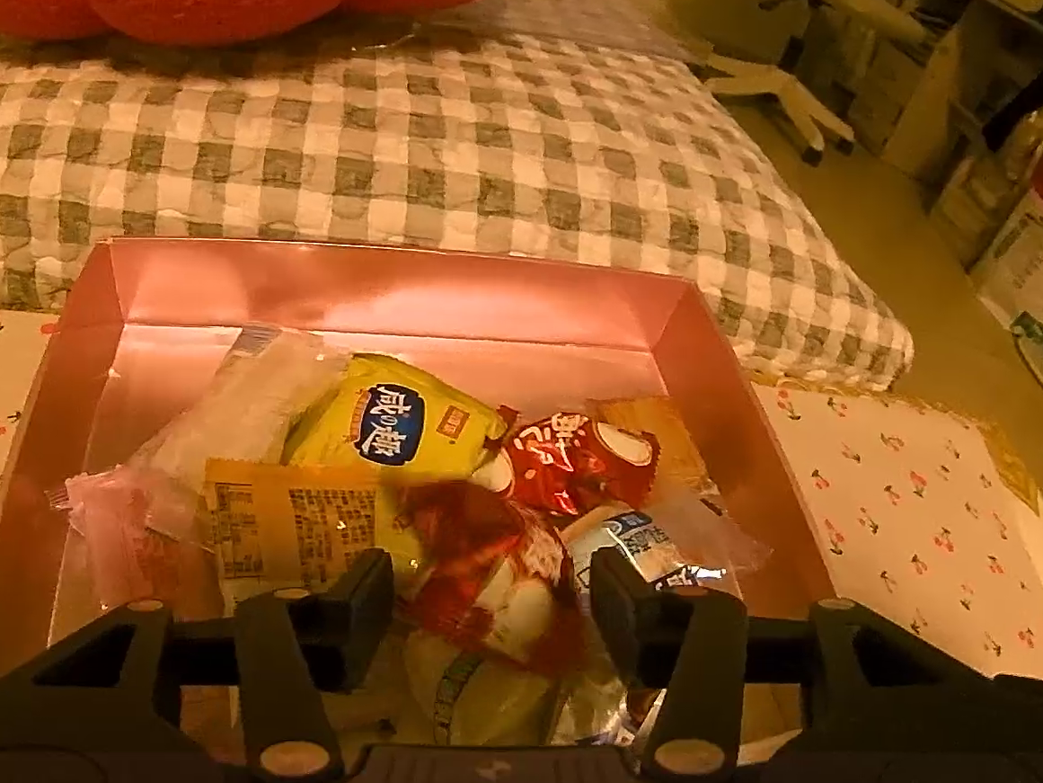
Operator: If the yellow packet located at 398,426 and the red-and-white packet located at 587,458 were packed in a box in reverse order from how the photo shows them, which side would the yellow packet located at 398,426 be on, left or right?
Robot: Right.
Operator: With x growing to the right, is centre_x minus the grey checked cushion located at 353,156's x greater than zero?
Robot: Yes.
